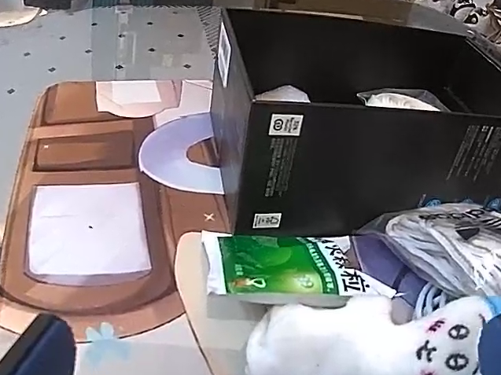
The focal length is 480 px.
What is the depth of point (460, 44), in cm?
31.6
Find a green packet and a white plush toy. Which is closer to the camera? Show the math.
Green packet: pixel (281, 272), depth ≈ 17.2 cm
White plush toy: pixel (360, 354), depth ≈ 13.8 cm
Comparison: 13.8 < 17.2
Closer: white plush toy
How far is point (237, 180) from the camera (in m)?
0.21
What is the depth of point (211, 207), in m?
0.25
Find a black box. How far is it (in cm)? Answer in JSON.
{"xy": [384, 150], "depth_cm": 21.3}
